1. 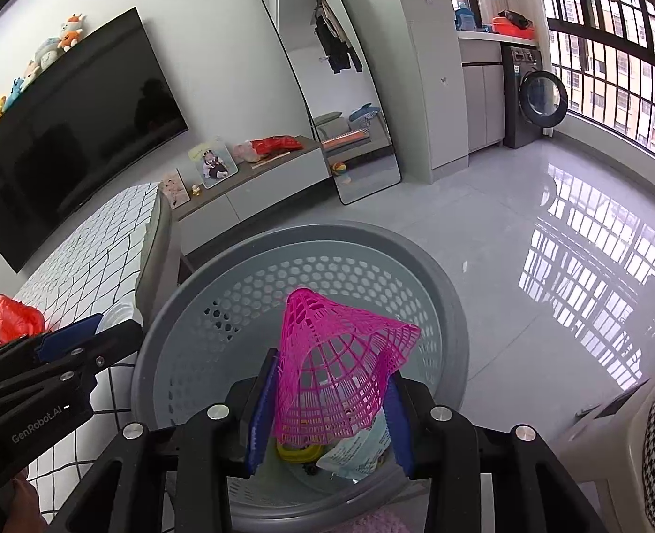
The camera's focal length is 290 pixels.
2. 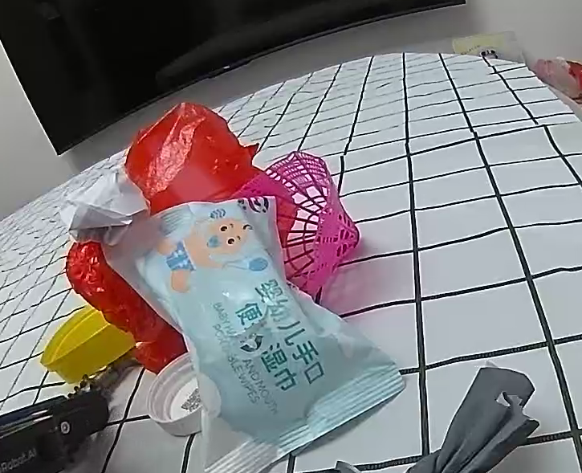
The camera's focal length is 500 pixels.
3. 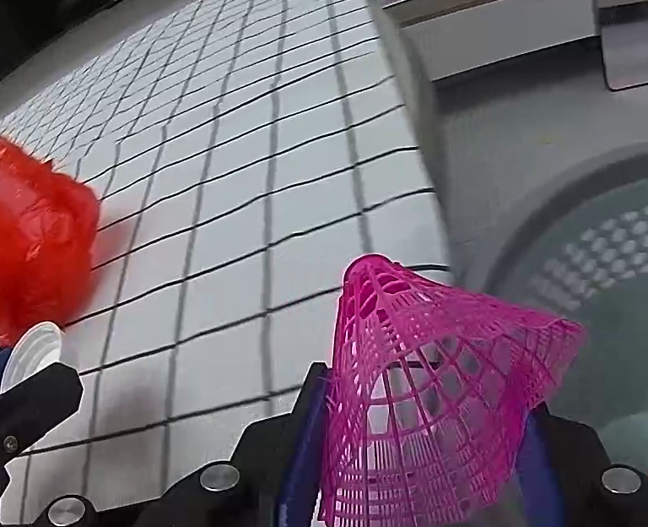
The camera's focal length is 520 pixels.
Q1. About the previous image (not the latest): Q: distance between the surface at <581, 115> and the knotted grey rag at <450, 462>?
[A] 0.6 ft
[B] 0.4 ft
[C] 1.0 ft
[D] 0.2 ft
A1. [C]

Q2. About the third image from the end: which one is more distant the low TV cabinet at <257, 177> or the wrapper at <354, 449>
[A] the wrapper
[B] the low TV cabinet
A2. [B]

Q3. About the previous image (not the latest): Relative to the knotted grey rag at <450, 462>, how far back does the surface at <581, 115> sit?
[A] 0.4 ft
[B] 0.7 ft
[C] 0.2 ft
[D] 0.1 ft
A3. [B]

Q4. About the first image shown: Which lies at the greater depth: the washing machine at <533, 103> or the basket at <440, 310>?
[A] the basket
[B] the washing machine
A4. [B]

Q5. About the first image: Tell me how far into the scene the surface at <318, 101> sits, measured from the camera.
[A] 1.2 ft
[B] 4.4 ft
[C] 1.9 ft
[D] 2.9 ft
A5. [B]

